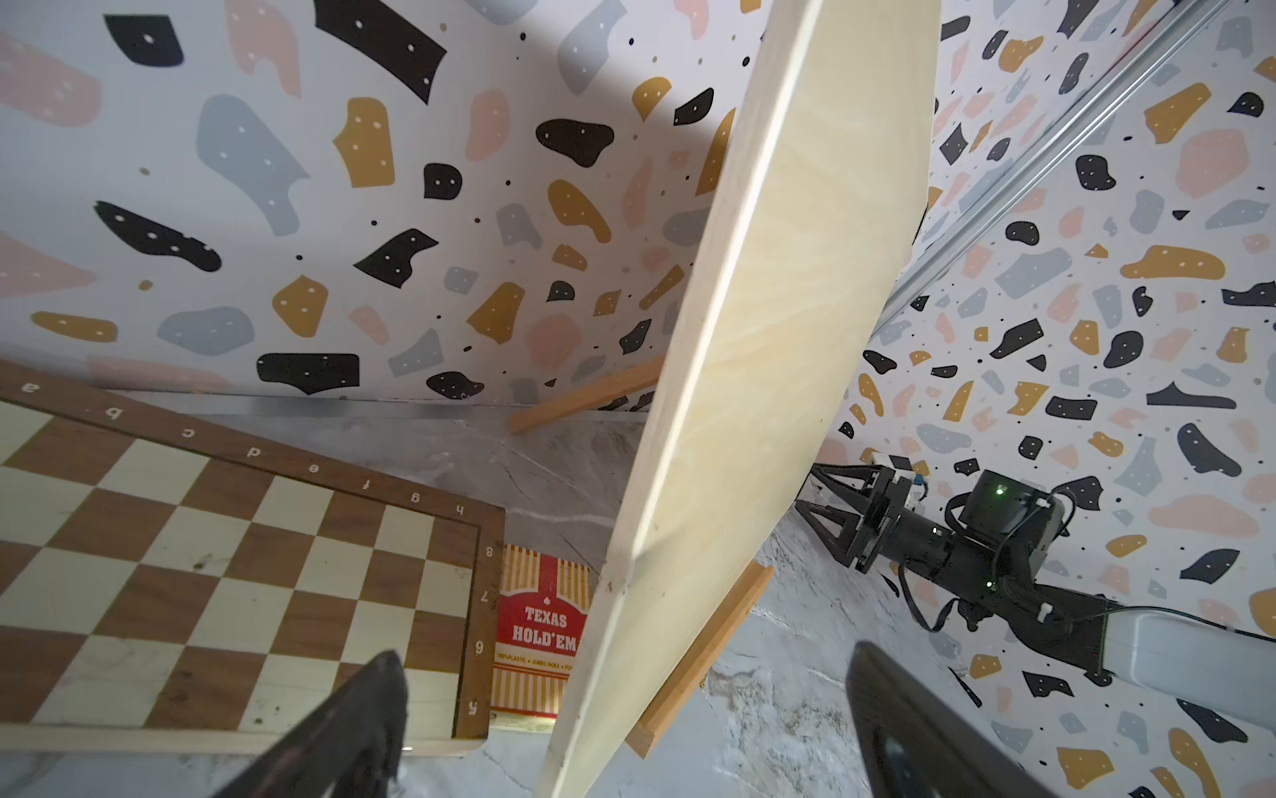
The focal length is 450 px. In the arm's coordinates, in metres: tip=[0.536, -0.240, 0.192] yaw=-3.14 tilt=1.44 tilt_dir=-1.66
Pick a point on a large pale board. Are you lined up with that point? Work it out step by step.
Large pale board: at (821, 189)
Going straight down, the gripper lands: below the image
Offset right in the image ≈ -0.007 m
Offset up in the image ≈ 0.060 m
Image right, in the arm's axes = (cos(yaw), sin(yaw)) = (cos(-3.14), sin(-3.14)) = (-1.000, -0.002)
Image up, in the arm's axes = (-sin(yaw), cos(yaw)) = (0.002, -1.000)
Move = offset right × image right + offset up × image up = -0.007 × (-1.000, -0.002) + 0.060 × (0.002, -1.000) = (0.007, -0.060) m
Goal = tip + move = (0.536, -0.240) + (0.007, -0.060) = (0.543, -0.300) m
Distance to move = √(0.007² + (-0.060)²) = 0.060 m
Lined up (within 0.02 m)? 0.060 ≥ 0.02, so no
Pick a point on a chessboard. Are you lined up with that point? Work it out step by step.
Chessboard: at (214, 563)
Going straight down, the gripper lands: below the image
Offset right in the image ≈ -0.112 m
Offset up in the image ≈ 0.068 m
Image right, in the arm's axes = (cos(yaw), sin(yaw)) = (cos(-3.14), sin(-3.14)) = (-1.000, -0.002)
Image up, in the arm's axes = (-sin(yaw), cos(yaw)) = (0.002, -1.000)
Move = offset right × image right + offset up × image up = -0.112 × (-1.000, -0.002) + 0.068 × (0.002, -1.000) = (0.112, -0.068) m
Goal = tip + move = (0.536, -0.240) + (0.112, -0.068) = (0.648, -0.308) m
Distance to move = √(0.112² + (-0.068)²) = 0.131 m
Lined up (within 0.02 m)? 0.131 ≥ 0.02, so no
